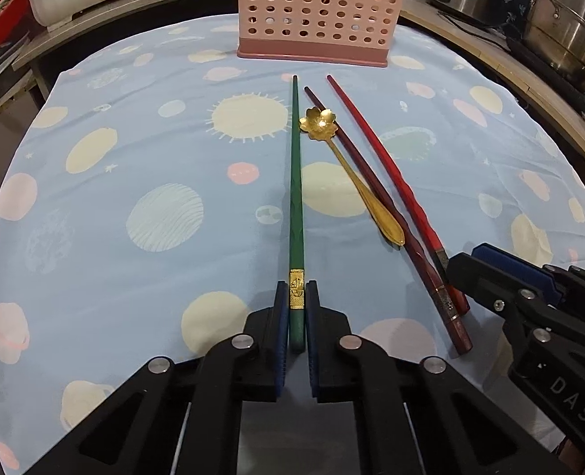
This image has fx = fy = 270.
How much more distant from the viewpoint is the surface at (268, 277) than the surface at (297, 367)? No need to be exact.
approx. 0.02 m
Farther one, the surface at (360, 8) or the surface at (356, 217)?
the surface at (360, 8)
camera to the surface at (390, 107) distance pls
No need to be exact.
approx. 0.22 m
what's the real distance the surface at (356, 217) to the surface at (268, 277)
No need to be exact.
approx. 0.06 m
